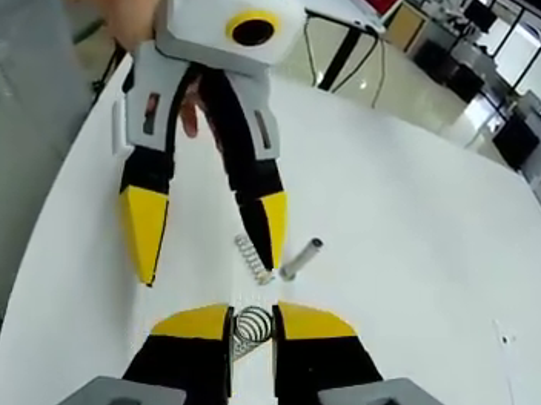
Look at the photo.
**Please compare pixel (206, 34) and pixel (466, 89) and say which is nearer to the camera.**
pixel (206, 34)

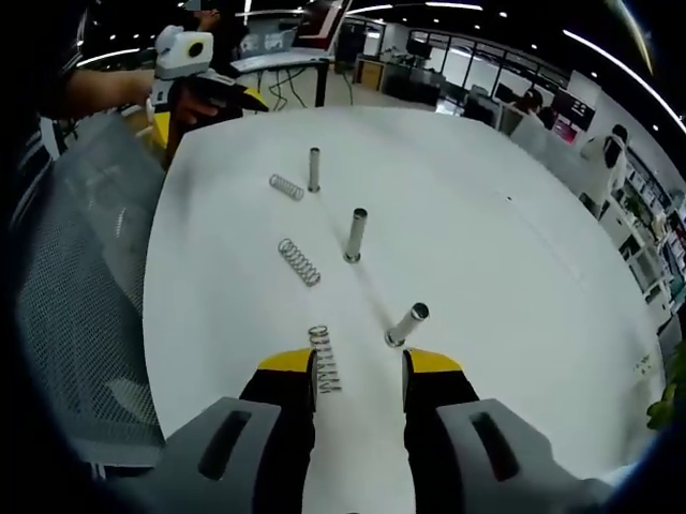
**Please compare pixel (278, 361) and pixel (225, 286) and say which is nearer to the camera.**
pixel (278, 361)

